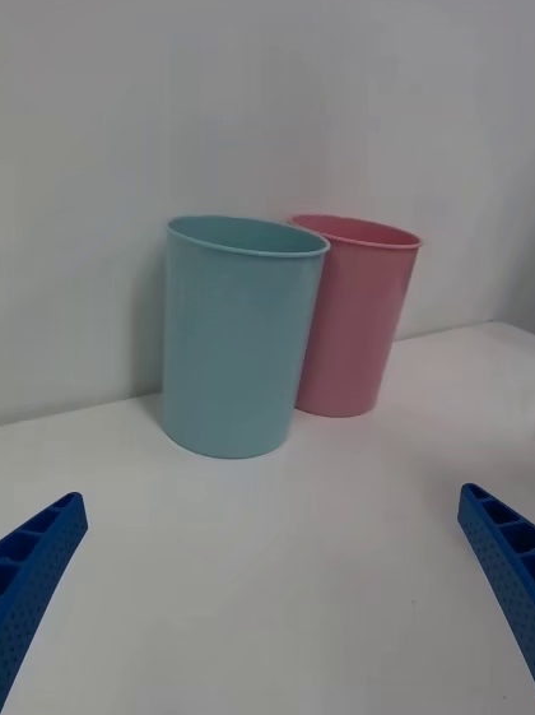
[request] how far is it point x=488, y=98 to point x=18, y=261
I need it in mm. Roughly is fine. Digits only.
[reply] 728
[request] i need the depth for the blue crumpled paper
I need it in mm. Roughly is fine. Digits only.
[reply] not in view
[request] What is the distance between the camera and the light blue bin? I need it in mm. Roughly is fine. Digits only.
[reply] 457
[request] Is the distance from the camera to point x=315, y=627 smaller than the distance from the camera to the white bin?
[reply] not in view
